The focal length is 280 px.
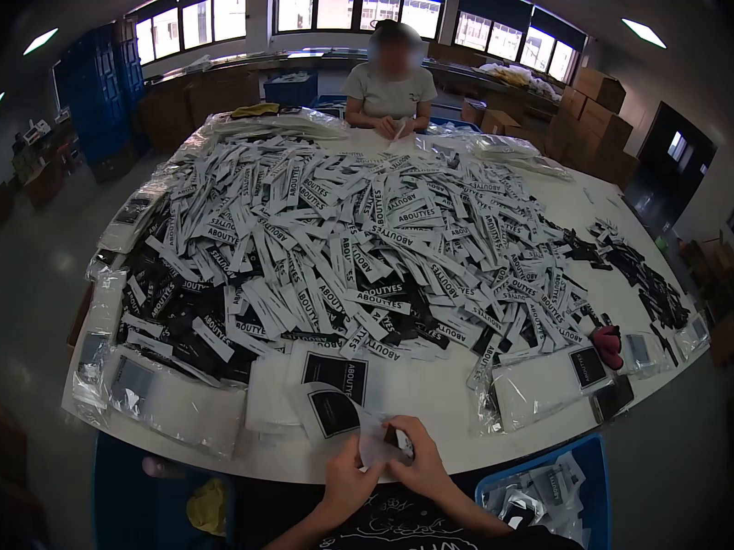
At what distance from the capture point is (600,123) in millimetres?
1963

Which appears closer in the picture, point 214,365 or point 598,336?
point 214,365

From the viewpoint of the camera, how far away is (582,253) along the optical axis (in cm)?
70.4

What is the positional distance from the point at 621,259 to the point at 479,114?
9.132ft

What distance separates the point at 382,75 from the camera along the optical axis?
39.39 inches

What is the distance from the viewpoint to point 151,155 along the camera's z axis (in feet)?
6.579

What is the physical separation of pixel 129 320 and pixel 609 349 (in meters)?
1.020

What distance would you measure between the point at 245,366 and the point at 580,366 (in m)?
0.643

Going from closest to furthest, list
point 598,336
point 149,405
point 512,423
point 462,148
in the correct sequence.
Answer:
point 149,405, point 512,423, point 598,336, point 462,148

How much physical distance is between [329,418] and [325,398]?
0.035 meters

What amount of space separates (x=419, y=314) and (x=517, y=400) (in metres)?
0.247

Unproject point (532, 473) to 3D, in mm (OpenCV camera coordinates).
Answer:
(417, 504, 485)

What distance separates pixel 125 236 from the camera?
1.700ft

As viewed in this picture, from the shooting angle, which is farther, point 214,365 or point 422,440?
point 214,365

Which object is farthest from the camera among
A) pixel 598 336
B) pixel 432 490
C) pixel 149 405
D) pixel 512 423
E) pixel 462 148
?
pixel 462 148

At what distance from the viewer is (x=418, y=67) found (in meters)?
0.972

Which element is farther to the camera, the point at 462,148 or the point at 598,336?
the point at 462,148

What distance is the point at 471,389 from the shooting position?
45.5 centimetres

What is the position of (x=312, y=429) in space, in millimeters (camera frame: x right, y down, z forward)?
(-84, 235, 377)

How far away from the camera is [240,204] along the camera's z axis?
1.800 ft

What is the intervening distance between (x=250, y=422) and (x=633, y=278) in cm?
122.9

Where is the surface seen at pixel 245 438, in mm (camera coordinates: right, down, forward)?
(-192, 258, 358)

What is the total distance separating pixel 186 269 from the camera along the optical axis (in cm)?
49.4
